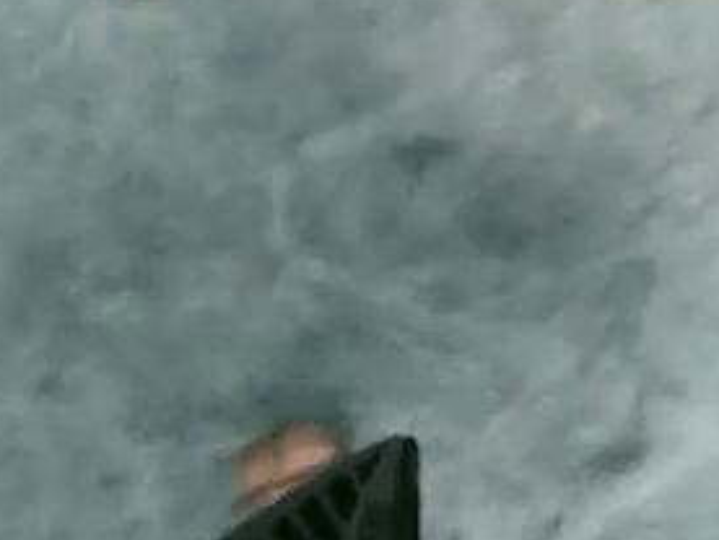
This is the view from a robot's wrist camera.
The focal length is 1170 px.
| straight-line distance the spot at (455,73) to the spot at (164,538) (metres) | 0.091 |
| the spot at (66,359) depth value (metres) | 0.198 |
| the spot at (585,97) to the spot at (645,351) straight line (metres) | 0.046 |
